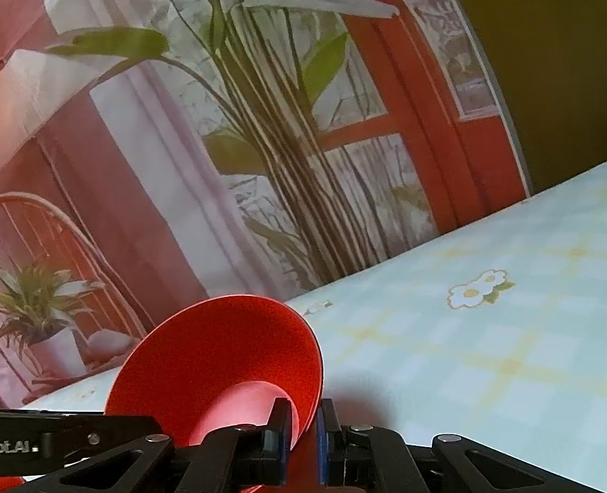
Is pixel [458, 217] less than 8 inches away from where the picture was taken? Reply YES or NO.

NO

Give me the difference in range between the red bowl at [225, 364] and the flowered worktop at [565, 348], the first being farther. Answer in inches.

2.5 inches

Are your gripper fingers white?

No, they're black.

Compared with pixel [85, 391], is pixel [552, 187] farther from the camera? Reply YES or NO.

NO

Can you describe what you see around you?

A red, bowl-like object is just beyond my black gripper jaws, beside a pale blue surface patterned with yellow bands and white flowers. Behind it is a backdrop showing leafy plants, pink and white drapery, a wicker-style chair and a red-framed door or window. The view is tilted, and a plain dark olive area fills the upper right corner.

